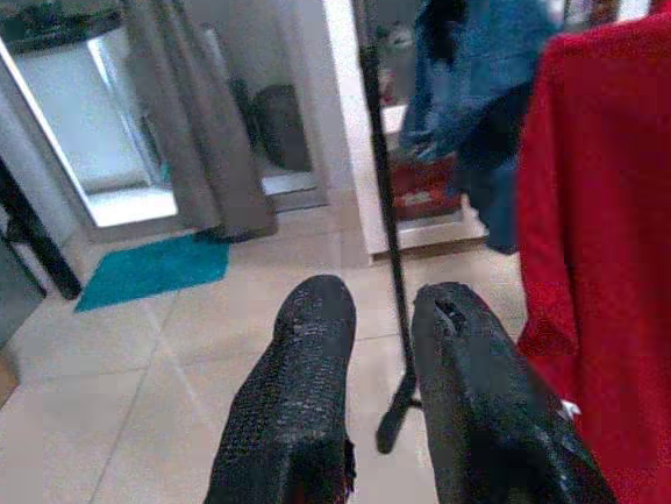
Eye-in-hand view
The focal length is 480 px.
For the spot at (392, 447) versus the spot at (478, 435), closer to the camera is the spot at (478, 435).
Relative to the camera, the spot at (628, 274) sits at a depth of 13 inches.
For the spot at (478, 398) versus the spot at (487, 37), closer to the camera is the spot at (478, 398).
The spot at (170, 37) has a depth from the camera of 51 inches.
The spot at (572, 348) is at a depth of 15 inches.
